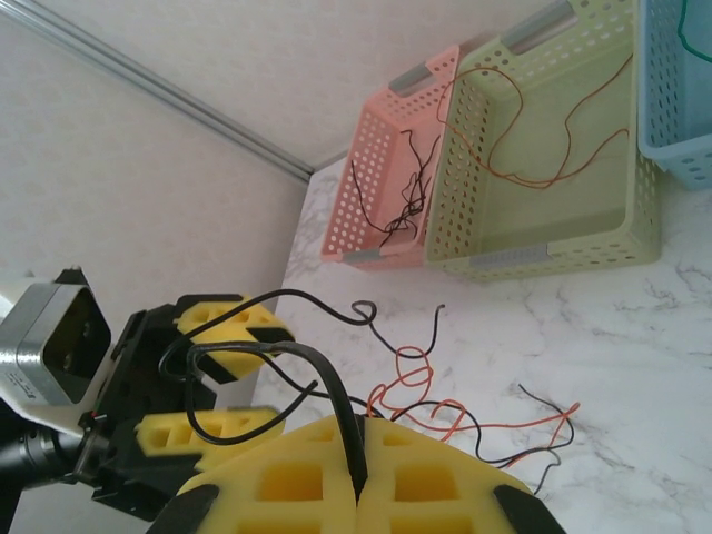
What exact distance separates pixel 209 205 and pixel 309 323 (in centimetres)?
34.1

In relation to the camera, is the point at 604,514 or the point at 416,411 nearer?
the point at 604,514

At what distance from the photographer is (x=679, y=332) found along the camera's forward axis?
0.343 metres

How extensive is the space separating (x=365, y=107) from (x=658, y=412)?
0.585 metres

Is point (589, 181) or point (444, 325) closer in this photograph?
point (589, 181)

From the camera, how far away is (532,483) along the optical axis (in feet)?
1.272

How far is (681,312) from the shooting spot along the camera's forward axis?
34.6 cm

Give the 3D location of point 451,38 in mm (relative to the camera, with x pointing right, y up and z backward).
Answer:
(135, 331, -622)

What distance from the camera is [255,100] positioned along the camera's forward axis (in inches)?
33.35

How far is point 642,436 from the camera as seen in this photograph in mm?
337

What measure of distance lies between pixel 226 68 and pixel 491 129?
0.485 metres

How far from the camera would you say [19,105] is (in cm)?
71.6

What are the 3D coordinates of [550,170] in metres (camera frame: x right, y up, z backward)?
(0.217, 0.112, -0.489)

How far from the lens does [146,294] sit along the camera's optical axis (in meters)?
0.798

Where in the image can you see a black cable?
[336,392]

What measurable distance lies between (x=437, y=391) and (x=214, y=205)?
62.4 cm

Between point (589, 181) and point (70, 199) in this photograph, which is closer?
point (589, 181)

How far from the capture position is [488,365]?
0.465m
